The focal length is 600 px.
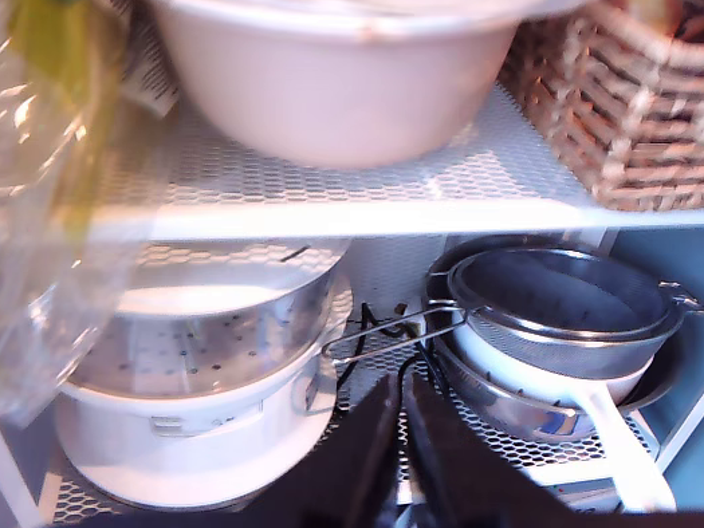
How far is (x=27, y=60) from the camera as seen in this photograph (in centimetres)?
28.6

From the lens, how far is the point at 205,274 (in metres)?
0.384

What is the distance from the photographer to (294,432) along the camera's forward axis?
0.570m

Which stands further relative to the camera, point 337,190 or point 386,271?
point 386,271

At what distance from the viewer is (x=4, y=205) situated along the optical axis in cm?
28.5

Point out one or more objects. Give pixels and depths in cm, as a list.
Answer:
- crinkled plastic bag (16, 160): 28.8 cm
- shelf board (345, 207): 36.5 cm
- steamer pot (197, 374): 44.5 cm

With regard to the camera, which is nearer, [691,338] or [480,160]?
[480,160]

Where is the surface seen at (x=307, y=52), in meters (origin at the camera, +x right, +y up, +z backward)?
(-0.021, 0.103, -0.296)

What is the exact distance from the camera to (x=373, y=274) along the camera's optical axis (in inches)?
25.89

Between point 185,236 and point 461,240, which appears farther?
point 461,240

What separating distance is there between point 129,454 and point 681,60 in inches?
19.20

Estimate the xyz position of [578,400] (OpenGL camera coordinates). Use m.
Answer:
(0.197, -0.118, -0.517)

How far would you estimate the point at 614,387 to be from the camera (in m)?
0.541

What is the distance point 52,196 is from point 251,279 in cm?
12.9

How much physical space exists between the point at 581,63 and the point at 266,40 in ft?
0.655

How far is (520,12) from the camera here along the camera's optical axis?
1.036 feet

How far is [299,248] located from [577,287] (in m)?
0.377

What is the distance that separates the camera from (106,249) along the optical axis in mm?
335
